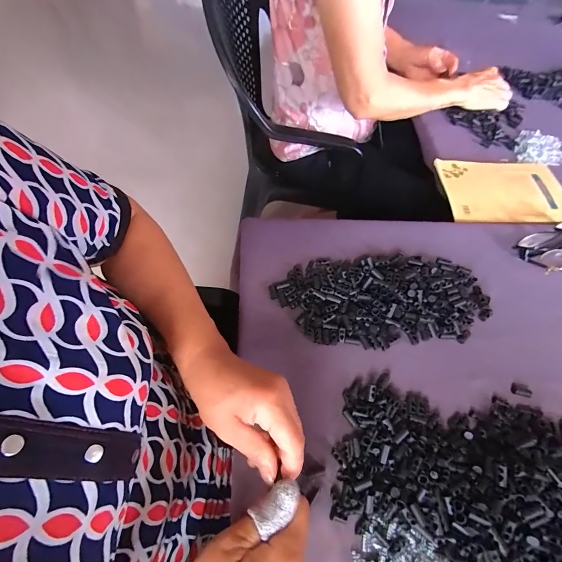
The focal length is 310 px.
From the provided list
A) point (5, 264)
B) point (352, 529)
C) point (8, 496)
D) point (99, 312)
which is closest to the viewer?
point (8, 496)

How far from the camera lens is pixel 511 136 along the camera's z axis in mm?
660

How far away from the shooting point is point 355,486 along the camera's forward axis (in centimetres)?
29.0

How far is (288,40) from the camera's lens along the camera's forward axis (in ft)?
1.935

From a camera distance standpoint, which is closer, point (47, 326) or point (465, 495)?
point (47, 326)

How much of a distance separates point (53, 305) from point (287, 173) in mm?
733

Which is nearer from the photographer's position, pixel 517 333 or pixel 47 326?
pixel 47 326

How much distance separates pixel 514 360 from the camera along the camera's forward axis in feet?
1.286

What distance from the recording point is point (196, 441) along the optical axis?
12.45 inches

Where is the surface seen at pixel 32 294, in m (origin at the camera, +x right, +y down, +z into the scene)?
(-0.158, 0.009, 0.187)

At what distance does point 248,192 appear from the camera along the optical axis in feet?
2.934

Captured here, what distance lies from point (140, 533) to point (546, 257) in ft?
1.949

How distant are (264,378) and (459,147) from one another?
0.638 m

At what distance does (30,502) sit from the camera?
0.157m

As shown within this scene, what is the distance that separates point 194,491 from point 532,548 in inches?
12.21

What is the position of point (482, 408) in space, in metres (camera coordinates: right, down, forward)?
(0.230, 0.147, 0.357)

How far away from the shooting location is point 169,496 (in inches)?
9.96

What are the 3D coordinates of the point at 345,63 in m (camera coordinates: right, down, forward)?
(0.099, -0.339, 0.504)

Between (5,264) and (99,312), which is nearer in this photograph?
(5,264)

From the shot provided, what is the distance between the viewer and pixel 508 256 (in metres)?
0.472

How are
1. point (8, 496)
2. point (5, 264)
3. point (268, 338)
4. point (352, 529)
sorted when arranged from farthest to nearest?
point (268, 338) > point (352, 529) > point (5, 264) > point (8, 496)

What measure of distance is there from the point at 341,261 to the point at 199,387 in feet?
0.866

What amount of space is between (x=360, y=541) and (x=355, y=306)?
0.235 m
